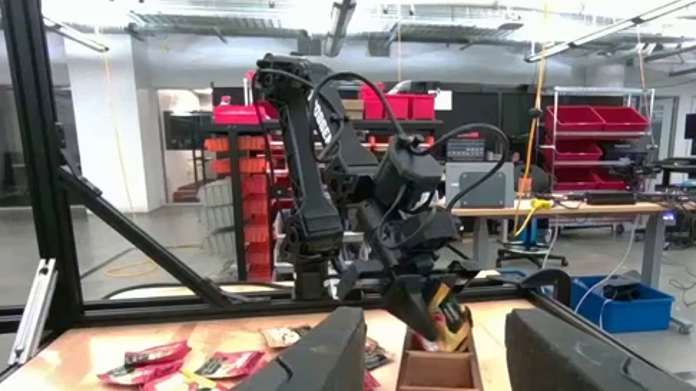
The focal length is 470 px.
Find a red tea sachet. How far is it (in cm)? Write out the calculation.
Location: (226, 364)
Endpoints: (199, 366), (255, 363)
Size in the image = √((255 − 199)² + (366 − 363)²) = 56 px
Physical size ≈ 6.6 cm
Distance = focal length × physical size ÷ size in the image = 470 × 6.6 ÷ 56 = 55.4 cm
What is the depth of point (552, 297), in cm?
81.2
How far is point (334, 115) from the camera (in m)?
0.65
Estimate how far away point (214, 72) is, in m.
4.99
